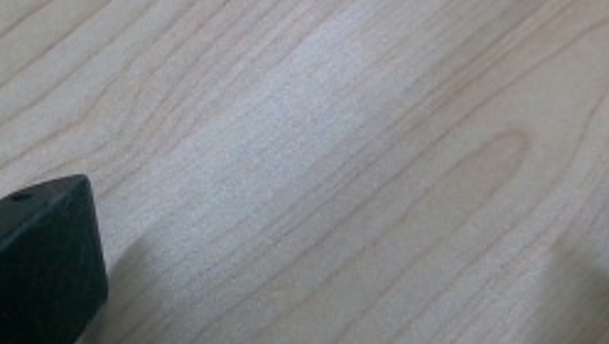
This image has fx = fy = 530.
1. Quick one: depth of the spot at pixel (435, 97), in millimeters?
Looks like 110 mm.
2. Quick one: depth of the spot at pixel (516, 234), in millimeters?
Looks like 97 mm.
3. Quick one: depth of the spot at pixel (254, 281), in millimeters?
Looks like 94 mm.
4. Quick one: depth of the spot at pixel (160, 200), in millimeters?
Looks like 101 mm.
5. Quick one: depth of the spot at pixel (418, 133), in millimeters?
Looks like 107 mm.
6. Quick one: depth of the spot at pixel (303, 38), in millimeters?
Looks like 117 mm.
